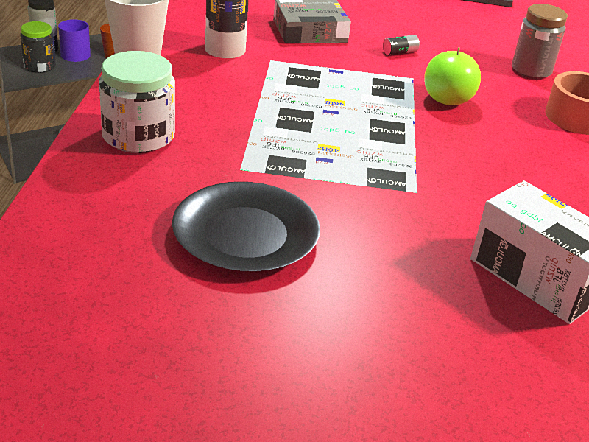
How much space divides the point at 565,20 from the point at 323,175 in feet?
1.561

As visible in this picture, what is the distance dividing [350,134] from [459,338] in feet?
1.222

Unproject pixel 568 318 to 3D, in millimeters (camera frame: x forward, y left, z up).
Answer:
(836, -269, -96)

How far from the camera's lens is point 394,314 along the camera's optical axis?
0.826 meters

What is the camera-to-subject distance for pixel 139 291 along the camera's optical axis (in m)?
0.821

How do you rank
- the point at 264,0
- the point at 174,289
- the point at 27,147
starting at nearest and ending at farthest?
the point at 174,289, the point at 264,0, the point at 27,147

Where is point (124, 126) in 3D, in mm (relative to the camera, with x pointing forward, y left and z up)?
(987, 198, 110)

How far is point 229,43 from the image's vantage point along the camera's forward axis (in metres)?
1.223

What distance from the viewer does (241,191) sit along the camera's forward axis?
0.949 m

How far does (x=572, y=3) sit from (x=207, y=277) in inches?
39.86

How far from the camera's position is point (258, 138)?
1067 millimetres

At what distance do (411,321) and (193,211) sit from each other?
26.2 centimetres

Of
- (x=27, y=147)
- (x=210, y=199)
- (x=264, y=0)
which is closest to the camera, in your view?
(x=210, y=199)

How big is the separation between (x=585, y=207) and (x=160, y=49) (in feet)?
2.000

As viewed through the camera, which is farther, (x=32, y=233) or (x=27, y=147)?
(x=27, y=147)

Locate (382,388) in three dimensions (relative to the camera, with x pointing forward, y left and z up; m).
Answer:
(0.748, -0.077, -0.147)

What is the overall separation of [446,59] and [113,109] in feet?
1.489

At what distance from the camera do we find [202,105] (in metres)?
1.120

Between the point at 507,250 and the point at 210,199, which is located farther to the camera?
the point at 210,199

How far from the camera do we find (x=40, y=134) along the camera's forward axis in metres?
2.654

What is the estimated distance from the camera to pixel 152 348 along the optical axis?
762 millimetres

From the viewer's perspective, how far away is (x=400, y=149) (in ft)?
3.524

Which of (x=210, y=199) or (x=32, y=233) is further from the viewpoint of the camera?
(x=210, y=199)
